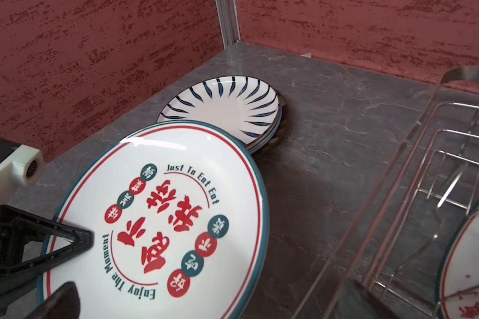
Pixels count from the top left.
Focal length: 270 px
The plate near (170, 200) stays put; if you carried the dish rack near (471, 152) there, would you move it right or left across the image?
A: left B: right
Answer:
A
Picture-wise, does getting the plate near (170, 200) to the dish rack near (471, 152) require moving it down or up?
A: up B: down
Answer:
A
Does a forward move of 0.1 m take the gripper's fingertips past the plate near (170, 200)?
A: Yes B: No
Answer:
B
